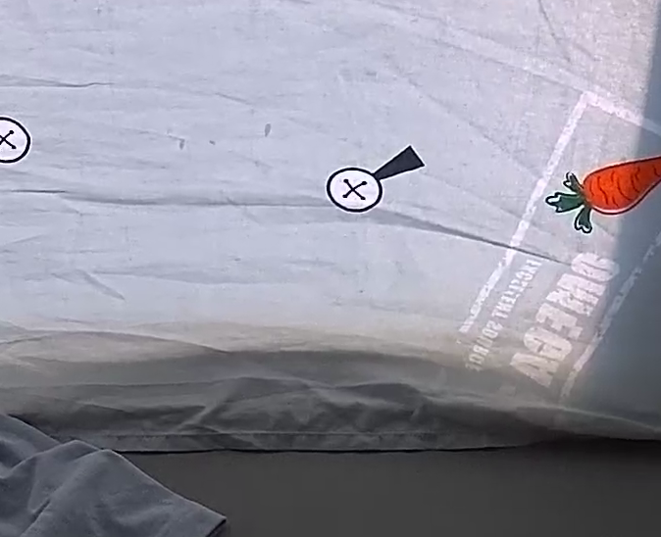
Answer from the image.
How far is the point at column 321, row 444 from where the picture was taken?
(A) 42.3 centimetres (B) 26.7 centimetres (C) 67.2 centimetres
(A)

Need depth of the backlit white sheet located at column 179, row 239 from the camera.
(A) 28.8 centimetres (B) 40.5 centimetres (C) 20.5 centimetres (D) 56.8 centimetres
(B)

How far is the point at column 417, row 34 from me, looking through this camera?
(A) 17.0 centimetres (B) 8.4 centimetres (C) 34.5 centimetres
(C)

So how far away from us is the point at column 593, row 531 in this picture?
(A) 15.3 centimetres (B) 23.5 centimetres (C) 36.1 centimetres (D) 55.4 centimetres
(C)

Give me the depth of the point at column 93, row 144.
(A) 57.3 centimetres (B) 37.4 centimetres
(B)

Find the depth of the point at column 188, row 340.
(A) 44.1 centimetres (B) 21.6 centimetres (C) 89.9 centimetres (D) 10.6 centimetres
(A)

